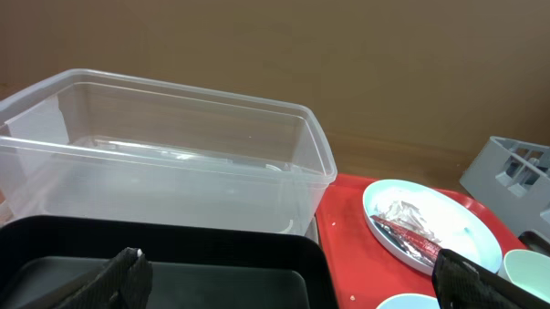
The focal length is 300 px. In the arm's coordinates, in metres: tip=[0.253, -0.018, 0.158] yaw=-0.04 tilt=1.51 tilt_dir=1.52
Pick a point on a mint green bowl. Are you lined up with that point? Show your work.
Mint green bowl: pixel (532, 270)
Spot straight below the gripper: below the image
Offset right in the image ≈ 0.322 m
Offset up in the image ≈ 0.173 m
Image right, in the arm's axes = (cos(yaw), sin(yaw)) = (cos(-0.04), sin(-0.04)) = (0.999, -0.040)
Image up, in the arm's axes = (-sin(yaw), cos(yaw)) = (0.040, 0.999)
Move = offset right * image right + offset up * image up = 0.322 * (0.999, -0.040) + 0.173 * (0.040, 0.999) = (0.329, 0.160) m
Target = tip + move = (0.253, -0.018) + (0.329, 0.160) = (0.582, 0.142) m
Length of the move = sqrt(0.329^2 + 0.160^2) = 0.366 m
Lined up (within 0.02 m)? 0.366 >= 0.02, so no
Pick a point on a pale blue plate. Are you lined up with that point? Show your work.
Pale blue plate: pixel (487, 254)
Spot straight below the gripper: below the image
Offset right in the image ≈ 0.294 m
Offset up in the image ≈ 0.206 m
Image right, in the arm's axes = (cos(yaw), sin(yaw)) = (cos(-0.04), sin(-0.04)) = (0.999, -0.040)
Image up, in the arm's axes = (-sin(yaw), cos(yaw)) = (0.040, 0.999)
Move = offset right * image right + offset up * image up = 0.294 * (0.999, -0.040) + 0.206 * (0.040, 0.999) = (0.302, 0.194) m
Target = tip + move = (0.253, -0.018) + (0.302, 0.194) = (0.555, 0.176) m
Length of the move = sqrt(0.302^2 + 0.194^2) = 0.359 m
Lined up (within 0.02 m)? 0.359 >= 0.02, so no
